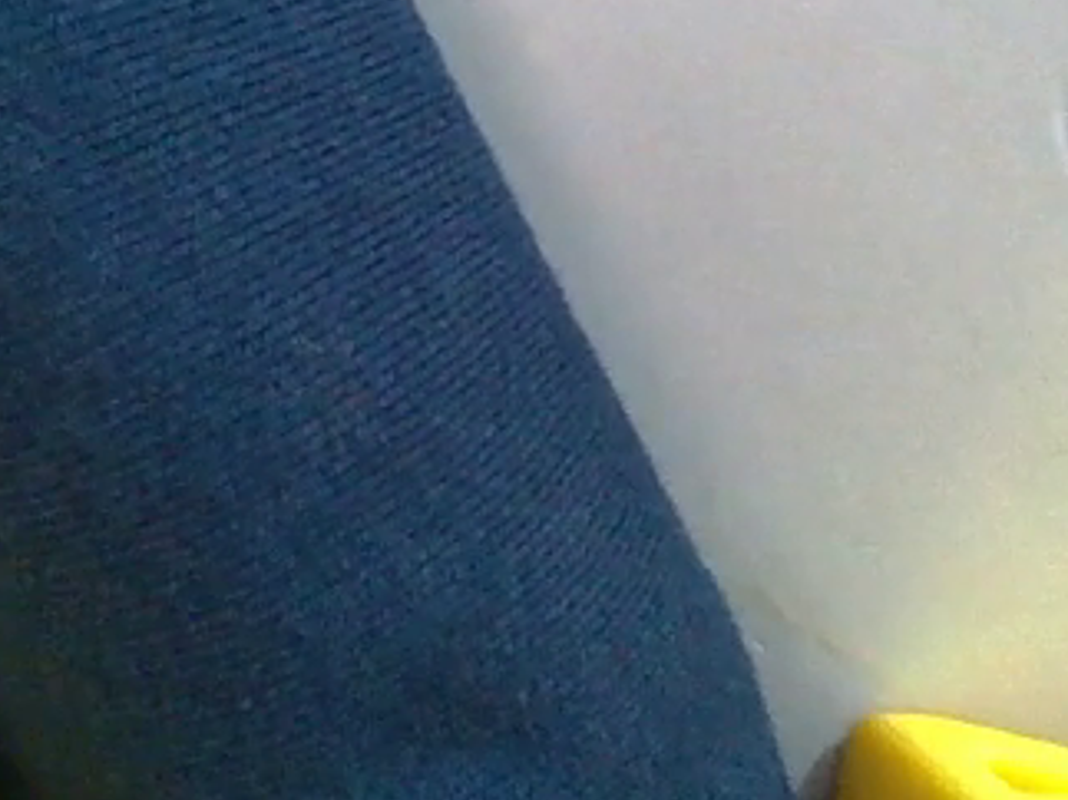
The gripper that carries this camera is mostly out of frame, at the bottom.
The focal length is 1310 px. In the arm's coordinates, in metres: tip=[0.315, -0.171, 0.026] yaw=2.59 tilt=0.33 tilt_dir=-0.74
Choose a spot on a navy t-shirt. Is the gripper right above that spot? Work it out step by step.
Navy t-shirt: pixel (71, 338)
Where the gripper would land: (423, 786)
Gap right in the picture ~ -0.015 m
Gap up in the picture ~ 0.040 m
Picture right, in the arm's axes = (cos(yaw), sin(yaw)) = (cos(2.59), sin(2.59)) = (-0.852, 0.524)
Picture up, in the arm's axes = (-sin(yaw), cos(yaw)) = (-0.524, -0.852)
Move = gap right * picture right + gap up * picture up = -0.015 * (-0.852, 0.524) + 0.040 * (-0.524, -0.852) = (-0.008, -0.042) m
Target = tip + move = (0.315, -0.171) + (-0.008, -0.042) = (0.307, -0.213) m
Length of the move = sqrt((-0.008)**2 + (-0.042)**2) = 0.043 m
Lined up (within 0.02 m)? 0.043 >= 0.02, so no
